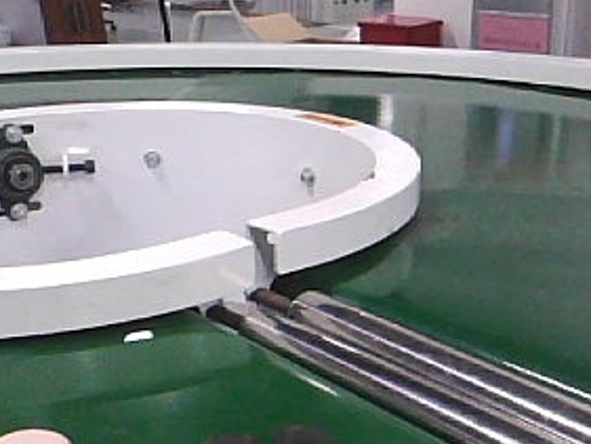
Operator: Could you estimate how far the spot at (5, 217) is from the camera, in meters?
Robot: About 1.133 meters.
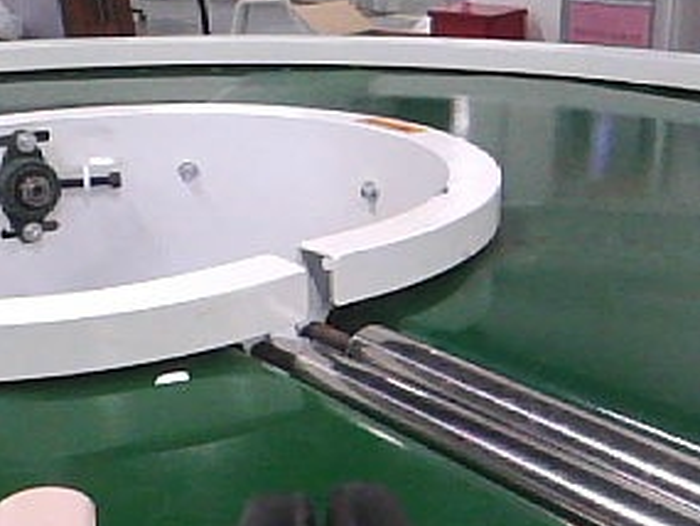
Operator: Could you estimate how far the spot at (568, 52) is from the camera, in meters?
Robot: About 1.566 meters.
